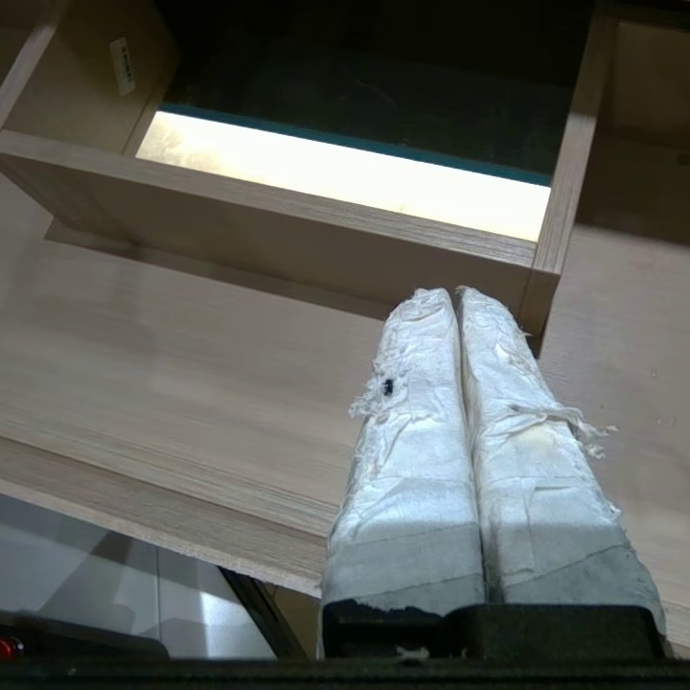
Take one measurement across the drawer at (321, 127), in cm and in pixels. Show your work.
Physical span ~ 41.1 cm
Edge pixels: (12, 69), (582, 176)
Span in the image = sqrt((582 - 12)**2 + (176 - 69)**2) = 580 px
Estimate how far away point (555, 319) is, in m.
0.481
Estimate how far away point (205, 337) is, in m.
0.496
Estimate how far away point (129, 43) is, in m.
0.539
